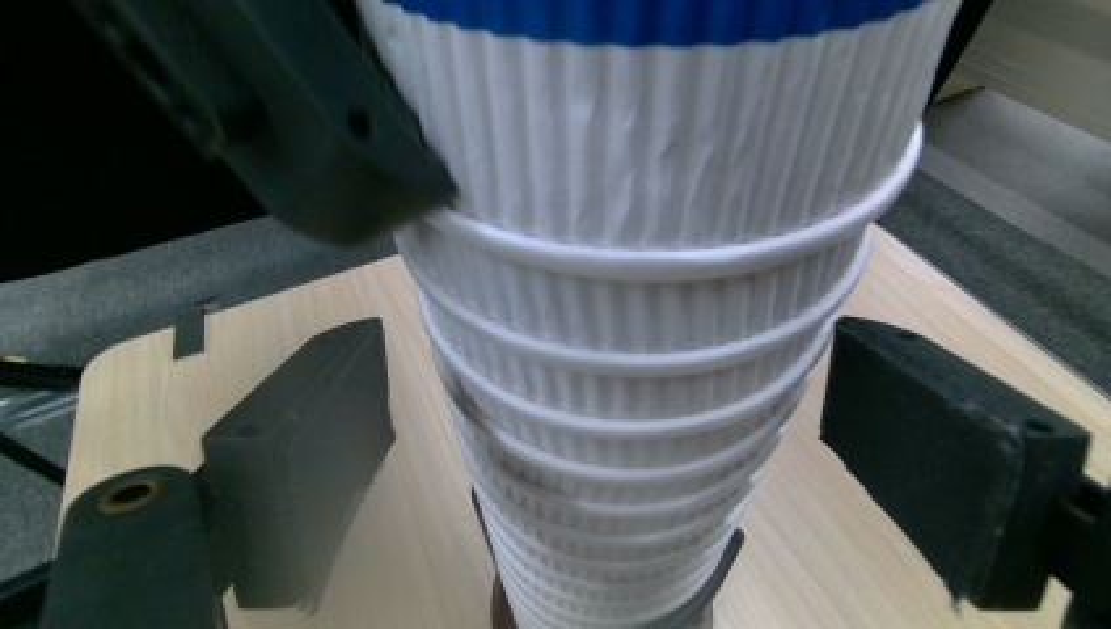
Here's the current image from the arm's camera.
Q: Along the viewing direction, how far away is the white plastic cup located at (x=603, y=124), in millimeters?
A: ~53 mm.
